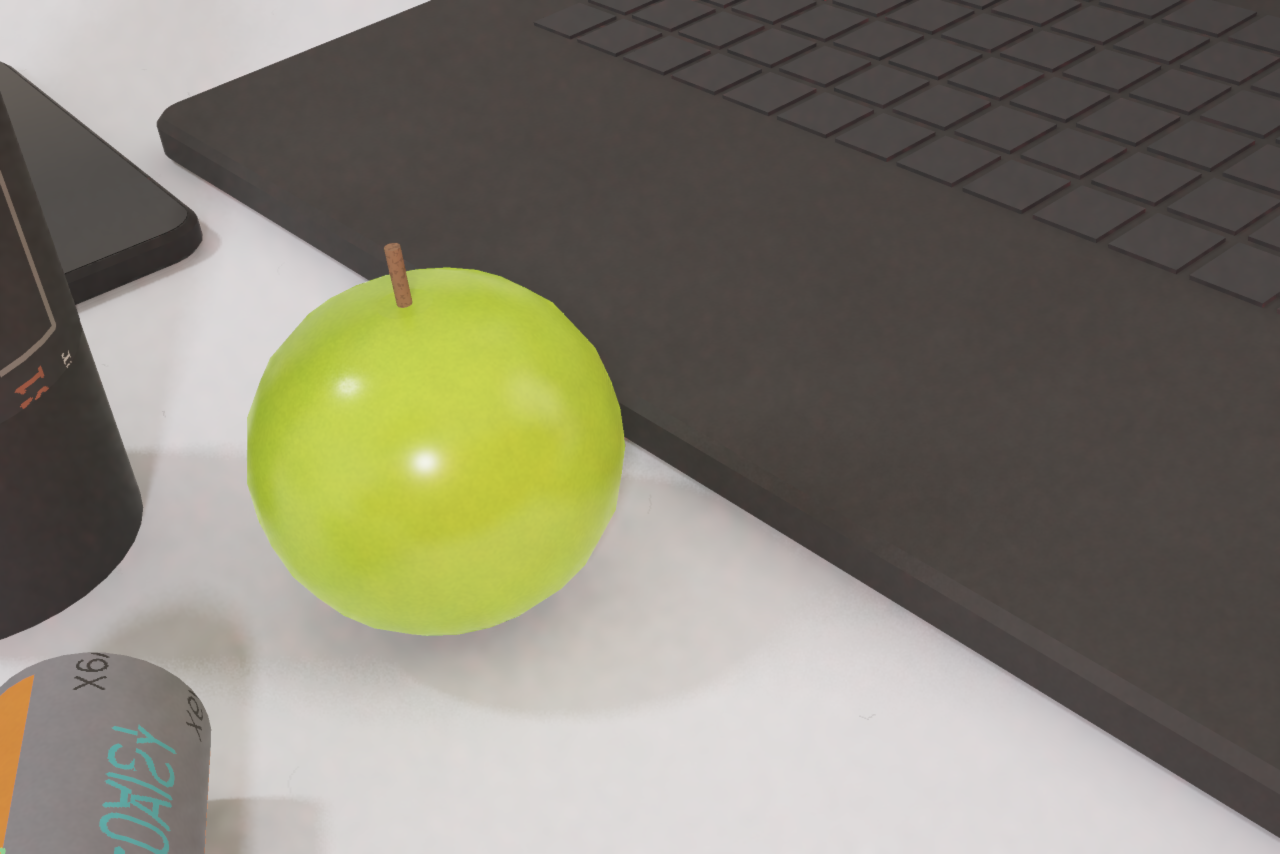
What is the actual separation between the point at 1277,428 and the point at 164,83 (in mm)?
334

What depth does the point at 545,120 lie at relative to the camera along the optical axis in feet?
1.393

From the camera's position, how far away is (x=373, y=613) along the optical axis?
27.3 cm

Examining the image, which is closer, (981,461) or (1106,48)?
(981,461)

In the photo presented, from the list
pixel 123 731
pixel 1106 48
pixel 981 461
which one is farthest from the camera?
pixel 1106 48

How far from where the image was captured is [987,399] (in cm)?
31.1

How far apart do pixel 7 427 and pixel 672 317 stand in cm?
12.6

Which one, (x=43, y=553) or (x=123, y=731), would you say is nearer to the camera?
(x=123, y=731)

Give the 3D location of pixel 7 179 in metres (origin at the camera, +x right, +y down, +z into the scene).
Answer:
(-0.102, -0.040, 0.282)

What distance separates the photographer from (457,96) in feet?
1.449

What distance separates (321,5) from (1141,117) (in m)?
0.263

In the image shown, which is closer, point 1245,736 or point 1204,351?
point 1245,736

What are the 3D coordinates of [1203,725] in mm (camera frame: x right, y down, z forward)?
(78, 42, 243)

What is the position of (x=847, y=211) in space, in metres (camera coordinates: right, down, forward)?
(0.044, -0.046, 0.372)

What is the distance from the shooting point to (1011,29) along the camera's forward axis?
0.435 m

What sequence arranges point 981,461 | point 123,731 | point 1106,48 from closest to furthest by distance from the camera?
point 123,731 < point 981,461 < point 1106,48

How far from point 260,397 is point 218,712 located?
2.09 inches

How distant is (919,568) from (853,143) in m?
0.146

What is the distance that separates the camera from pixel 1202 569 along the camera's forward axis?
0.269m

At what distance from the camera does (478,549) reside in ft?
0.862

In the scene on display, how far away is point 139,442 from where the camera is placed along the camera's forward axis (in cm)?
35.2

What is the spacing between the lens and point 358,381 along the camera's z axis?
262 millimetres
